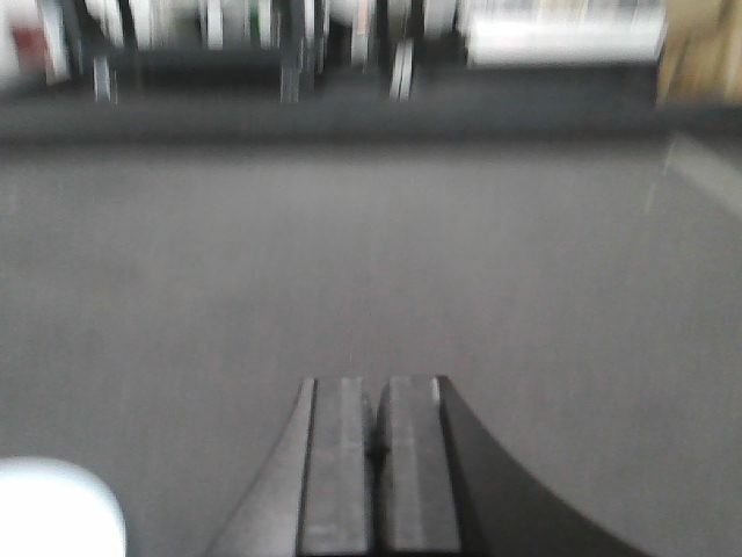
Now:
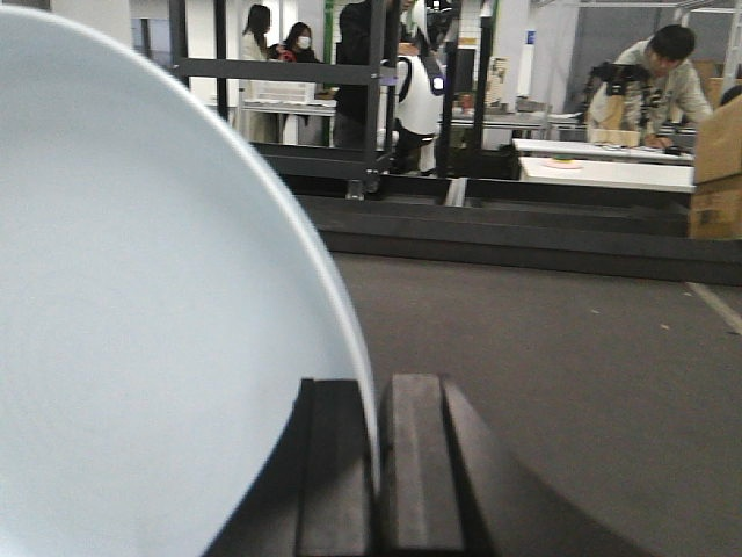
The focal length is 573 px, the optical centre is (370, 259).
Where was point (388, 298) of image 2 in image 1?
[332, 207]
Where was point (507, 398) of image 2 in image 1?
[476, 315]
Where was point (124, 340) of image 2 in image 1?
out of view
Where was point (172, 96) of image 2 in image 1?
out of view
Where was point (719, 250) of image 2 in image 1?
[698, 114]
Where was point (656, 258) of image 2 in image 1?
[629, 130]
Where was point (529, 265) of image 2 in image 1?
[488, 151]
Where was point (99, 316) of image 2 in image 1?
out of view
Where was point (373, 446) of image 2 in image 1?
moved
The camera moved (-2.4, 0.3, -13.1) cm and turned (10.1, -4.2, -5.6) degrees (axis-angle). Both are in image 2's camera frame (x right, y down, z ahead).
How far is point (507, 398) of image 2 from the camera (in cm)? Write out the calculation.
Match in image 1: (476, 315)
Lens distortion: small
Without the rotation = (476, 315) rotated by (-10.1, 4.2, 5.6) degrees = (513, 435)
Disparity in y = 435 − 398 = 37 px
Pixels from centre = 435 − 259 = 176 px
Depth = (focal length × move down − pixels from centre × move ahead) ÷ disparity = (573 × 0.3 − 176 × (-13.1)) ÷ 37 = (171.9 − (-2305.6)) ÷ 37 = 2477.5 ÷ 37 = 67.0 cm
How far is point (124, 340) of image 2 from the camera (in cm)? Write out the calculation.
Match in image 1: out of view, so can't triangulate
Estimated depth ≈ 14.6 cm
